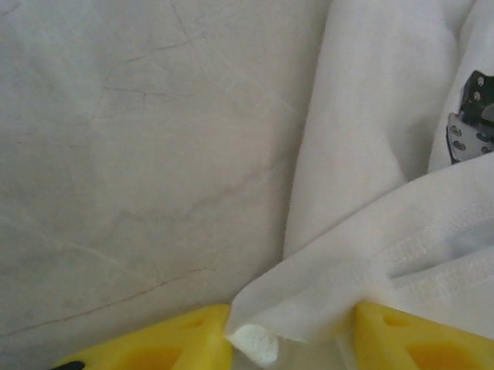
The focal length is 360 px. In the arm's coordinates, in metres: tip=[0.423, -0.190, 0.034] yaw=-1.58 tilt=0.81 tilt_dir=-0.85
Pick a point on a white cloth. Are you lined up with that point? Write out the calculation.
White cloth: pixel (476, 244)
Where the gripper would land if it went straight down: (293, 322)
Gap right in the image: about 0.050 m
Gap up in the image: about 0.017 m
Image right, in the arm's axes = (cos(yaw), sin(yaw)) = (cos(-1.58), sin(-1.58)) = (-0.009, -1.000)
Image up, in the arm's axes = (-sin(yaw), cos(yaw)) = (1.000, -0.009)
Move = gap right * image right + gap up * image up = 0.050 * (-0.009, -1.000) + 0.017 * (1.000, -0.009) = (0.017, -0.050) m
New position = tip + move = (0.423, -0.190) + (0.017, -0.050) = (0.440, -0.240) m
Distance to move = sqrt(0.017^2 + (-0.050)^2) = 0.053 m
Lined up (within 0.02 m)? 0.053 >= 0.02, so no
